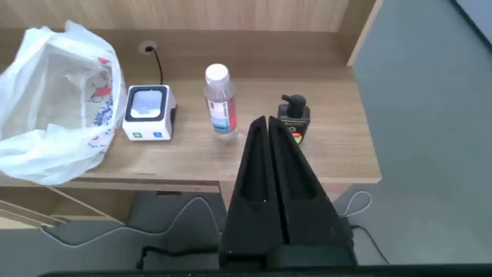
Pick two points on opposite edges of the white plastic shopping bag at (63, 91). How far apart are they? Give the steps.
True size ≈ 33.0 cm
Edges: (63, 32), (63, 182)
Apparent size = 182 - 32 = 150 px
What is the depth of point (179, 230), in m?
1.130
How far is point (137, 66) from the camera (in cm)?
69.3
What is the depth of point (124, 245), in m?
1.102
